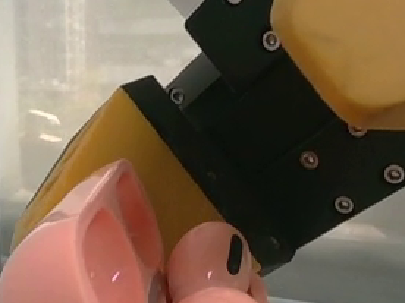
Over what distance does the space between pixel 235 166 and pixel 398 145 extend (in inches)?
1.73

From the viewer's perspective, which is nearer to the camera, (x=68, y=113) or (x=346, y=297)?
(x=346, y=297)

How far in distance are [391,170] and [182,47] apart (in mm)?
660

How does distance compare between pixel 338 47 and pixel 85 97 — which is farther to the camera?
pixel 85 97

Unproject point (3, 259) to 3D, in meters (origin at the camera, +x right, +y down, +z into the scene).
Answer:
(-0.315, 0.172, 0.902)

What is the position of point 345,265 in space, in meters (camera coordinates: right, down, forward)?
(0.194, 0.156, 0.777)

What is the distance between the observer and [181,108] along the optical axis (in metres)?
0.171

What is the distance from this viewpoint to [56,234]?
64 millimetres

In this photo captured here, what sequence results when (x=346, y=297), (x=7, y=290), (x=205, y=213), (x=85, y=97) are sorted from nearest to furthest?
(x=7, y=290) < (x=205, y=213) < (x=346, y=297) < (x=85, y=97)

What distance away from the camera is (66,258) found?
61 millimetres

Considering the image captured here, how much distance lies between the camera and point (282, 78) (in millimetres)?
150

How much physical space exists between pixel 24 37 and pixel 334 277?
55.8cm

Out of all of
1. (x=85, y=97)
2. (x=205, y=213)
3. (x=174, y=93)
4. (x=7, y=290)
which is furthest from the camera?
(x=85, y=97)

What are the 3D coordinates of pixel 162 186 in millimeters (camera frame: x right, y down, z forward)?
(-10, 9, 138)

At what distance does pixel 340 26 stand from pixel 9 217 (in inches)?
35.68

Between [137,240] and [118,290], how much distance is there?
0.017 meters

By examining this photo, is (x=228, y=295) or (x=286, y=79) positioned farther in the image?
(x=286, y=79)

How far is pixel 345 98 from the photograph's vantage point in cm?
6.4

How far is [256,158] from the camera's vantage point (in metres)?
0.160

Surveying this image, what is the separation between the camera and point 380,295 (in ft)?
2.518

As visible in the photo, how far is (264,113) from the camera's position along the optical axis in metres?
0.155

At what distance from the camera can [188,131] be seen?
0.508ft

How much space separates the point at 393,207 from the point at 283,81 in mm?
644
